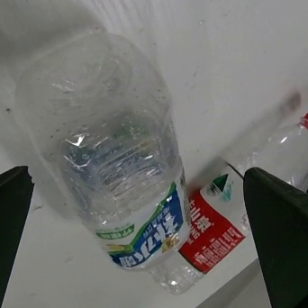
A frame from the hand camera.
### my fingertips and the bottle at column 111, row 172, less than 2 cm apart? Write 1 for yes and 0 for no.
0

